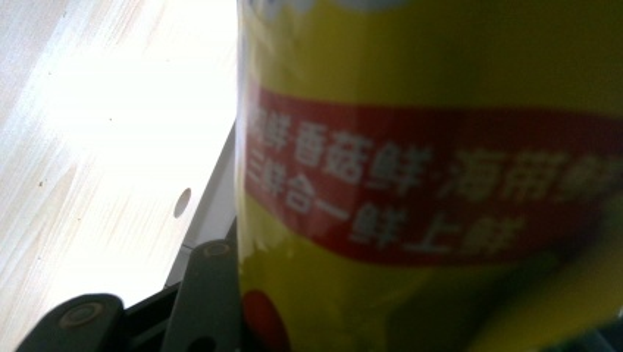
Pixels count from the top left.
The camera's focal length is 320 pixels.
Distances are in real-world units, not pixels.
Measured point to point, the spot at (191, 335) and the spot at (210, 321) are 0.4 cm apart.
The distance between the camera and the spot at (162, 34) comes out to 29.3 cm.
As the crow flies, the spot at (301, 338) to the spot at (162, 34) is 31.3 cm.
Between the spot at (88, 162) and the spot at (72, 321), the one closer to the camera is the spot at (72, 321).
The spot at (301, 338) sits 6.2 cm from the camera.
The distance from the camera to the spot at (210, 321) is 6.4 cm.
